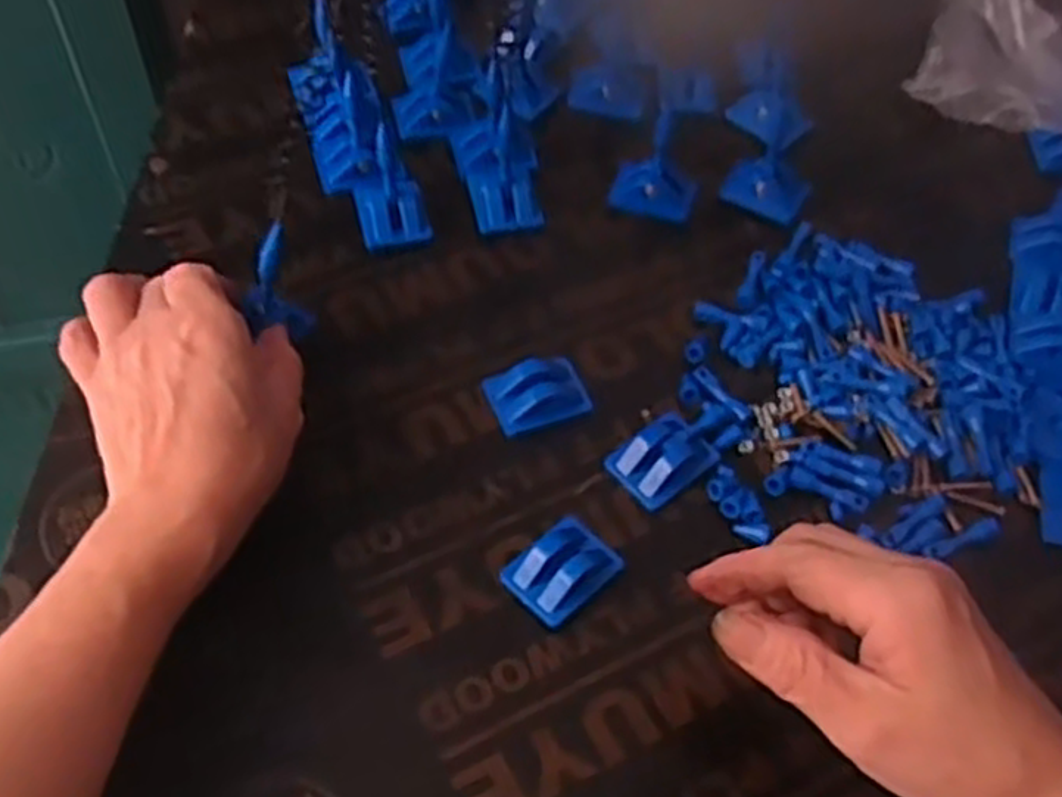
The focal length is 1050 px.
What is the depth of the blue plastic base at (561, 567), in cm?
44.0
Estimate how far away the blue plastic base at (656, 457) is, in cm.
47.3
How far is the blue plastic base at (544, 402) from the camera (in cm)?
49.0
